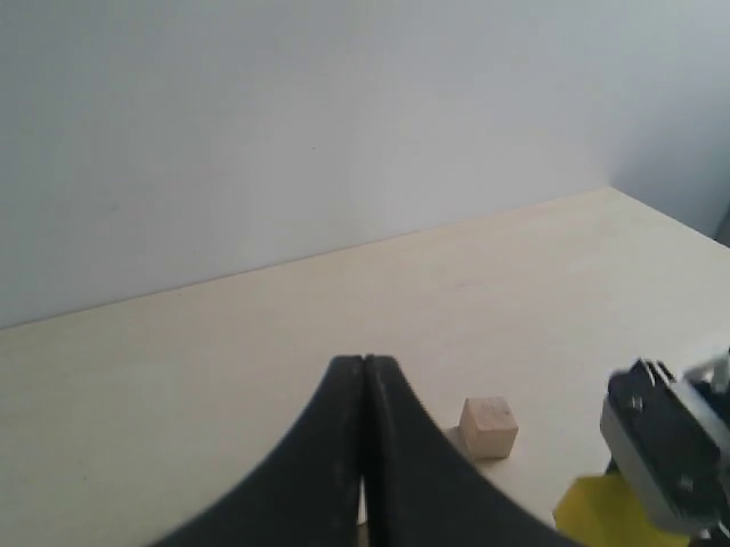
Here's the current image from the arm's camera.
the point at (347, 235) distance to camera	0.789 m.
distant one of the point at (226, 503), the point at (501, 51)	The point at (501, 51).
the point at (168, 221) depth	0.638 m.
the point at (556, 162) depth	0.933 m.
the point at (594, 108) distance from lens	0.904 m.
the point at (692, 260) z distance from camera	0.855 m.
